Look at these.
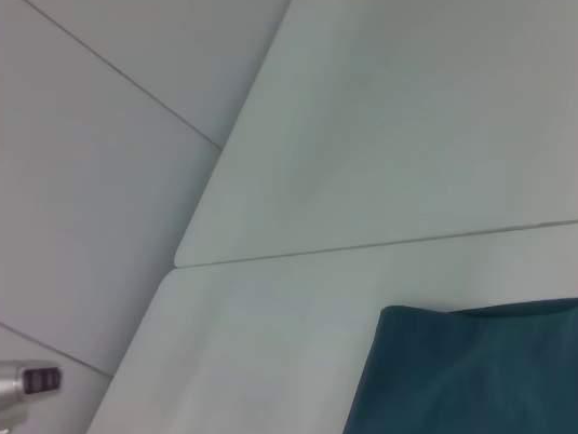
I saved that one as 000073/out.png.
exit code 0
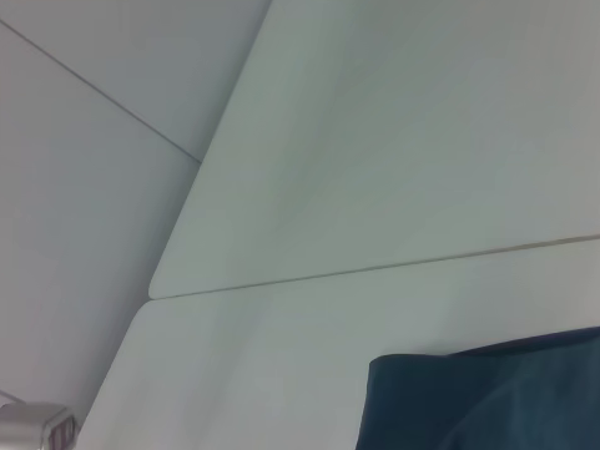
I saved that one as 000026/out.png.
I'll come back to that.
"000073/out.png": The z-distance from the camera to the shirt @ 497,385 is 44.2cm.
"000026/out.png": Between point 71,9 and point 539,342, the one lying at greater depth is point 71,9.
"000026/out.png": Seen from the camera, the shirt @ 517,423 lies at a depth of 45.5cm.
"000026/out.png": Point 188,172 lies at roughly 104.8cm from the camera.
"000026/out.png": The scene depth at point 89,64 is 97.1cm.
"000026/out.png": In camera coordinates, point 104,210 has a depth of 96.6cm.
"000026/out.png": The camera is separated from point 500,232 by 54.4cm.
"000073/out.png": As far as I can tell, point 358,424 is 51.2cm from the camera.
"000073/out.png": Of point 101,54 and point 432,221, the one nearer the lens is point 432,221.
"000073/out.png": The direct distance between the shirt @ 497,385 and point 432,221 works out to 17.3cm.
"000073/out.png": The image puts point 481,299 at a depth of 49.0cm.
